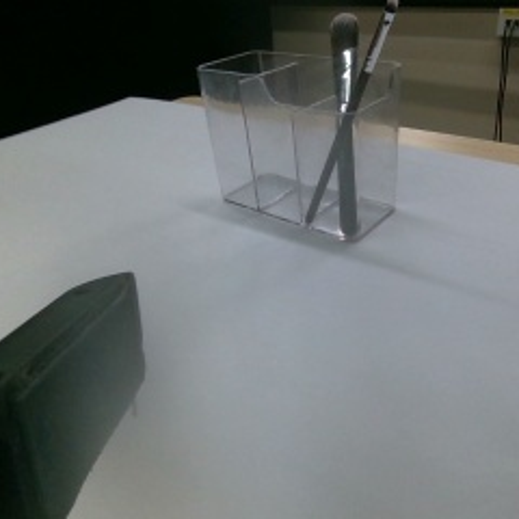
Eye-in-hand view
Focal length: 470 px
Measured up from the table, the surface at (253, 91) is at 0.090 meters.
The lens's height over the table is 0.165 meters.
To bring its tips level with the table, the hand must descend 0.096 meters.
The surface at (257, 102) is 0.084 meters above the table.
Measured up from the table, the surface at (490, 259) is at 0.000 meters.
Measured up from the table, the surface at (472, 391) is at 0.000 meters.
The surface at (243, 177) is 0.027 meters above the table.
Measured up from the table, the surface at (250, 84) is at 0.094 meters.
